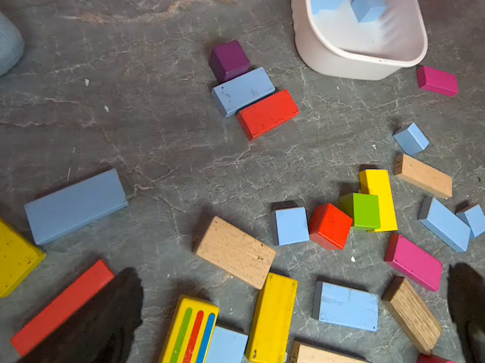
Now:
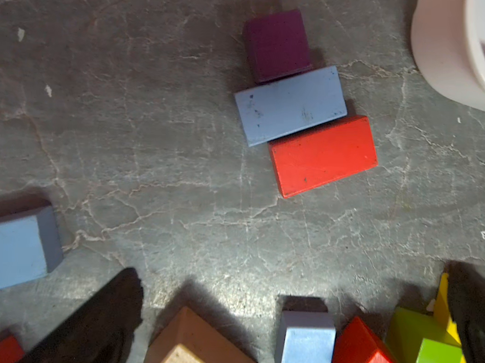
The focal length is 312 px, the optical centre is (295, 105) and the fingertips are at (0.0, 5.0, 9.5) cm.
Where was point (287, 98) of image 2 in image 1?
[241, 85]
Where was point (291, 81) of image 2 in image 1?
[241, 77]
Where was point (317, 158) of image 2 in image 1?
[266, 113]
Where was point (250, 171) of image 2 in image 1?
[230, 133]
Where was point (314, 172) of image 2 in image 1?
[266, 120]
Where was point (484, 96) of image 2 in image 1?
[337, 59]
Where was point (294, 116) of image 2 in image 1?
[247, 94]
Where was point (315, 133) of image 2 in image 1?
[261, 101]
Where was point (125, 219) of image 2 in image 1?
[163, 172]
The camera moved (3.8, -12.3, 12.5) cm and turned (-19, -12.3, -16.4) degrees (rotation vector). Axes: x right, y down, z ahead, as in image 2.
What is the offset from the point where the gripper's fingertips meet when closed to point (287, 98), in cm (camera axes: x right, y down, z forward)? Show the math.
In image 1: (241, 85)
Lens distortion: small
Without the rotation = (241, 85) rotated by (19, 12.3, 16.4) degrees = (331, -29)
Disparity in y = -29 − 98 = -127 px
Pixels from centre = -29 − 105 = -134 px
Depth = (focal length × move down − pixels from centre × move ahead) ÷ disparity = (312 × (-12.3) − (-134) × 12.5) ÷ (-127) = (-3837.6 − (-1675)) ÷ (-127) = -2162.6 ÷ (-127) = 17.0 cm
Right of the camera = (x − centre x) × depth ÷ focal length = (287 − 295) × 17.0 ÷ 312 = -0.4 cm
Down from the camera = (y − centre y) × depth ÷ focal length = (98 − 105) × 17.0 ÷ 312 = -0.4 cm
Offset = (right, down, depth) − fingertips = (-0.4, -0.4, 17.0) − (0.0, 5.0, 9.5) = (-0.4, -5.4, 7.5) cm
Is that point where the fingertips would close? no
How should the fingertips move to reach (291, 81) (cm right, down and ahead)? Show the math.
In image 1: (241, 77)
Lens distortion: small
Without the rotation = (241, 77) rotated by (19, 12.3, 16.4) degrees = (333, -39)
Disparity in y = -39 − 81 = -120 px
Pixels from centre = -39 − 105 = -144 px
Depth = (focal length × move down − pixels from centre × move ahead) ÷ disparity = (312 × (-12.3) − (-144) × 12.5) ÷ (-120) = (-3837.6 − (-1800)) ÷ (-120) = -2037.6 ÷ (-120) = 17.0 cm
Right of the camera = (x − centre x) × depth ÷ focal length = (291 − 295) × 17.0 ÷ 312 = -0.2 cm
Down from the camera = (y − centre y) × depth ÷ focal length = (81 − 105) × 17.0 ÷ 312 = -1.3 cm
Offset = (right, down, depth) − fingertips = (-0.2, -1.3, 17.0) − (0.0, 5.0, 9.5) = (-0.2, -6.3, 7.5) cm
Is that point where the fingertips would close? no
